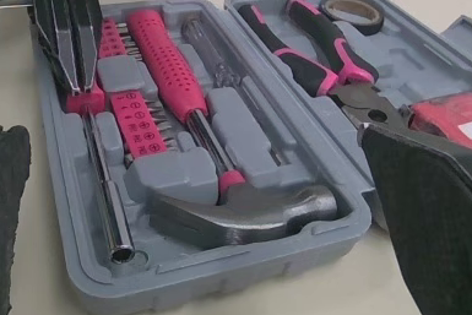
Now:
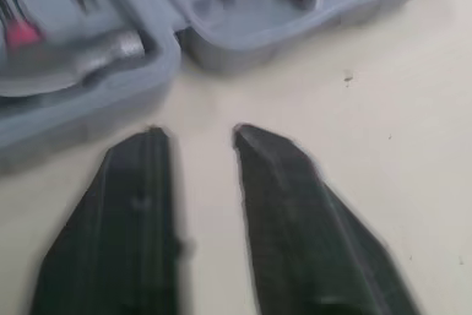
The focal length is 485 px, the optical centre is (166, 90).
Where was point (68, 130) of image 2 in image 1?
[276, 265]
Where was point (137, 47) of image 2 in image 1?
[331, 201]
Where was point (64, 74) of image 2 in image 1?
[274, 215]
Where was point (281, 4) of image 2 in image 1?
hidden
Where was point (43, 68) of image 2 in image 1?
[252, 207]
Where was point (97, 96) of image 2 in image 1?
[303, 239]
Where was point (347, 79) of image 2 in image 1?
out of view
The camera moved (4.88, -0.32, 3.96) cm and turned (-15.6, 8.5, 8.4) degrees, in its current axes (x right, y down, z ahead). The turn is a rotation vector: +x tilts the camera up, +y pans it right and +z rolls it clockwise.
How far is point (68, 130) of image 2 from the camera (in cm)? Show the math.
Match in image 1: (276, 265)
Lens distortion: small
With the camera's turn undone = (276, 265) rotated by (15.6, -8.5, -8.4) degrees = (211, 113)
Parallax in x = 211 - 68 = 143 px
Pixels from centre = 211 - 166 = 45 px
Depth = (focal length × move right - pixels from centre × move ahead) / parallax = (485 × 4.88 - 45 × 3.96) / 143 = (2366.8 - 178.2) / 143 = 2188.6 / 143 = 15.3 cm
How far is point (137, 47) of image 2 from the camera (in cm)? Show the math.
Match in image 1: (331, 201)
Lens distortion: small
With the camera's turn undone = (331, 201) rotated by (15.6, -8.5, -8.4) degrees = (256, 47)
Parallax in x = 256 - 137 = 119 px
Pixels from centre = 256 - 166 = 90 px
Depth = (focal length × move right - pixels from centre × move ahead) / parallax = (485 × 4.88 - 90 × 3.96) / 119 = (2366.8 - 356.4) / 119 = 2010.4 / 119 = 16.9 cm
